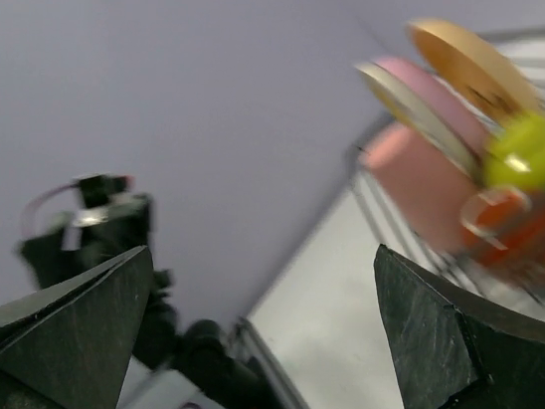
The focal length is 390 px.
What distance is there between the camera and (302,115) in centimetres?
90.1

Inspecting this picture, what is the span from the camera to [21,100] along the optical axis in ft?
2.441

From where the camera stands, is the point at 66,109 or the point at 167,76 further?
the point at 167,76

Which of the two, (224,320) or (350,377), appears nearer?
(350,377)

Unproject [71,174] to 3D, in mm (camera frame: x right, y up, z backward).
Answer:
(-398, 59, -770)

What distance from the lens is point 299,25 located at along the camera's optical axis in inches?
35.42

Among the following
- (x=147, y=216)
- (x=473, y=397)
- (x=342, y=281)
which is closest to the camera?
(x=473, y=397)

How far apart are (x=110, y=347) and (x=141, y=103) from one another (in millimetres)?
768

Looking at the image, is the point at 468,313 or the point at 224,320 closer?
the point at 468,313

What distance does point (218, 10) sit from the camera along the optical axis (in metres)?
0.850

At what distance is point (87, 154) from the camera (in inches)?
30.64

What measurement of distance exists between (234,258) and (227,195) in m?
0.138

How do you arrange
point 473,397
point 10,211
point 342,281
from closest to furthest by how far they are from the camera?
point 473,397 < point 342,281 < point 10,211

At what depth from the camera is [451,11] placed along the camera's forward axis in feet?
2.446

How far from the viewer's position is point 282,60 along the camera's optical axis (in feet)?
2.917

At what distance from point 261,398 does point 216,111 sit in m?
0.572

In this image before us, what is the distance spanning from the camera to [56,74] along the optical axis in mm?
761

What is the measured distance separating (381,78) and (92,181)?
0.367m

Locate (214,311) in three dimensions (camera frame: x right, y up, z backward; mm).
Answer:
(-127, -234, -849)

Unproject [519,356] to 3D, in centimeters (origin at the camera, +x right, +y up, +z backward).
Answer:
(3.9, -2.4, -6.0)

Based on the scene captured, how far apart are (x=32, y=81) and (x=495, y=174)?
0.802 meters

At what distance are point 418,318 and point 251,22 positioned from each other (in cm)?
88.5

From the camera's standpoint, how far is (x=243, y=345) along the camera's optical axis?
0.758 meters
